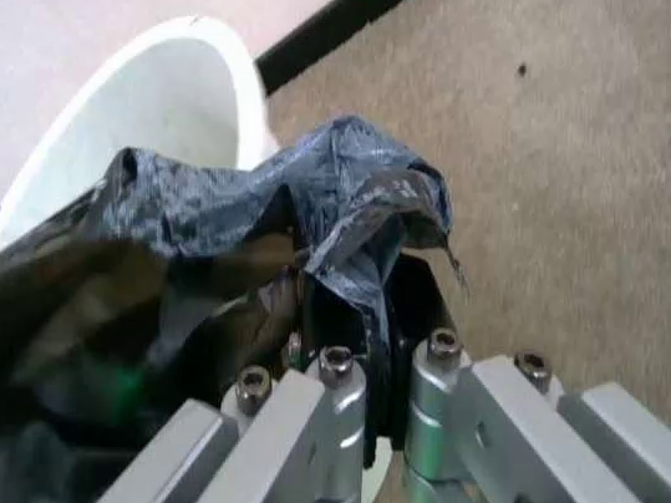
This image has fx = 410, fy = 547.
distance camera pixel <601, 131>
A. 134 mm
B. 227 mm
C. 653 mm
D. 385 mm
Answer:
D
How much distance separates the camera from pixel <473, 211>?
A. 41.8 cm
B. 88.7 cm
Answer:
A
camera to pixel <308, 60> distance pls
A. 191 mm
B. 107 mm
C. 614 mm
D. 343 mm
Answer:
C
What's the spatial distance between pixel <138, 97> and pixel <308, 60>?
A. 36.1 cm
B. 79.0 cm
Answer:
A
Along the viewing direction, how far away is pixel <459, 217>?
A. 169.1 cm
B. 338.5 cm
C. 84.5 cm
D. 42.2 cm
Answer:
D
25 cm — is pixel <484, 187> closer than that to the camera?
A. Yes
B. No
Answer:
B
